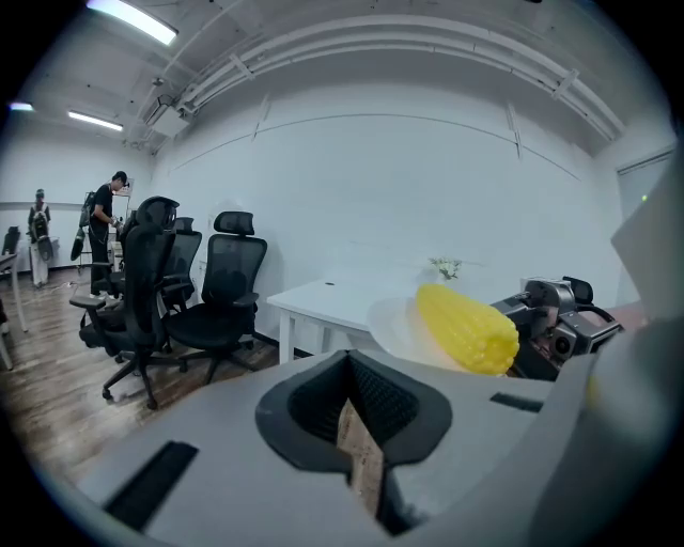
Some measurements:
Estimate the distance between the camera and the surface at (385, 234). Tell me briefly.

It's about 1.12 metres away.

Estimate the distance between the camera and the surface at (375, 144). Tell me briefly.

It's about 1.06 metres away.

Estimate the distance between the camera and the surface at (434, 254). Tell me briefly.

It's about 1.04 metres away.

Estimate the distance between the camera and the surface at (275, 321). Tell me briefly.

It's about 1.44 metres away.

